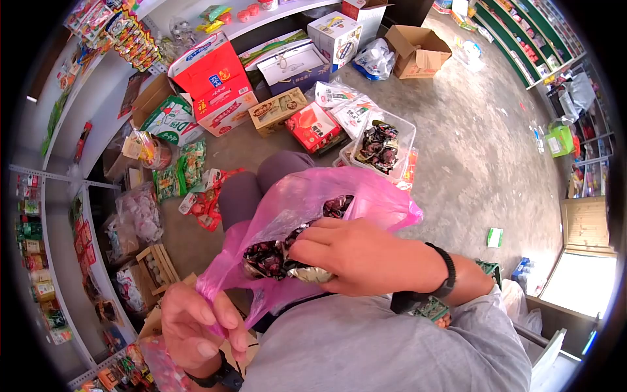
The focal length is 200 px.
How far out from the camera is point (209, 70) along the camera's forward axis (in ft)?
2.053

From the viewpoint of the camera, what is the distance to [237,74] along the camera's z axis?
0.730m

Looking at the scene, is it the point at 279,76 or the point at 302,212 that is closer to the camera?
the point at 302,212

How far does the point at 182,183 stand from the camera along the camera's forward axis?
0.846 metres

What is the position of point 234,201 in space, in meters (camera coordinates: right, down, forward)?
(-0.209, -0.001, 0.493)

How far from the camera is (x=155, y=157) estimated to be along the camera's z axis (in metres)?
0.811

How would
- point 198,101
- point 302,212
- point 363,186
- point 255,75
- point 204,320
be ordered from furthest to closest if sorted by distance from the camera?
1. point 255,75
2. point 198,101
3. point 363,186
4. point 302,212
5. point 204,320

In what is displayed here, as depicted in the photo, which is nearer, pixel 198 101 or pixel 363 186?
pixel 363 186

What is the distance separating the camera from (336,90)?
865mm

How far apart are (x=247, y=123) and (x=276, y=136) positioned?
0.551 feet

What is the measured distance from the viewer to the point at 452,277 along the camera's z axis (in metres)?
0.201

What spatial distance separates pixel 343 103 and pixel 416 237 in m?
0.735

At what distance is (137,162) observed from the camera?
821 millimetres

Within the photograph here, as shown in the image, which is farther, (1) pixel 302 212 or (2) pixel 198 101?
(2) pixel 198 101

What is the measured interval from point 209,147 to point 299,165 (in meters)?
0.736

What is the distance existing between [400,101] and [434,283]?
1044 mm

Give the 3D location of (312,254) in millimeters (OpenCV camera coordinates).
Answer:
(-3, 52, 197)

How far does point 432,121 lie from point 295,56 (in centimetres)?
81.0

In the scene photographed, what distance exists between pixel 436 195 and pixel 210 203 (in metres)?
1.133

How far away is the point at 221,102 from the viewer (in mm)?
727

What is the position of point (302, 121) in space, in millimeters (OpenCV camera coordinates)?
(-53, -328, 781)

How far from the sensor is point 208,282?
147 millimetres

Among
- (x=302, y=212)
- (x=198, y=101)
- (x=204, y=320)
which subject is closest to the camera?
(x=204, y=320)
